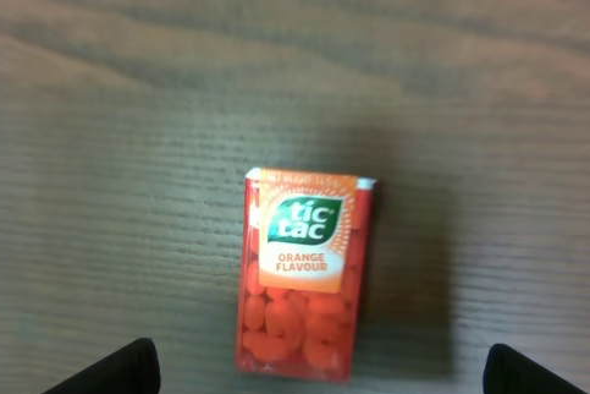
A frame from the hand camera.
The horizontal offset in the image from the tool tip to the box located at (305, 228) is 0.4 cm to the left.
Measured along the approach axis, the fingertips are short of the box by 3.5 cm.
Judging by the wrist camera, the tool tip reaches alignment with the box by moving up.
